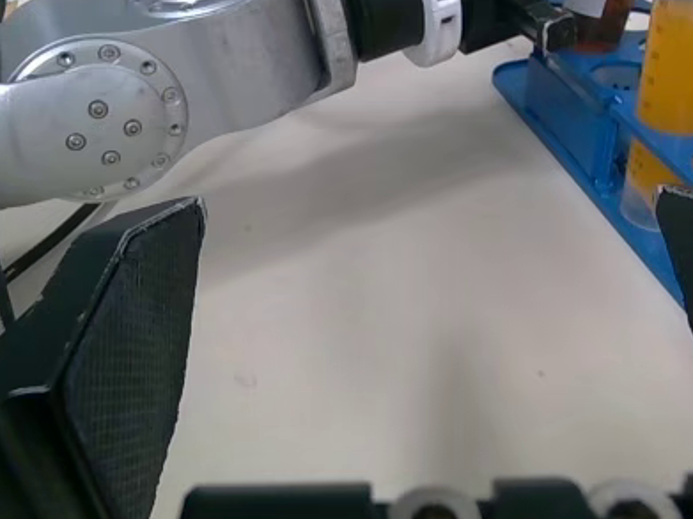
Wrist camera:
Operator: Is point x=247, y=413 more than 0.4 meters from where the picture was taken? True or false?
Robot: false
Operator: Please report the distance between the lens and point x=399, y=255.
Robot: 0.257 meters or so.
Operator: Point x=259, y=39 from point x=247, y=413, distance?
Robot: approx 0.111 meters
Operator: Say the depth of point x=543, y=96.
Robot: Looks like 0.302 meters.
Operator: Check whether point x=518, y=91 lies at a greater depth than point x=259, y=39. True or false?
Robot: true
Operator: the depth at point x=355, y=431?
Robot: Its depth is about 0.202 meters.
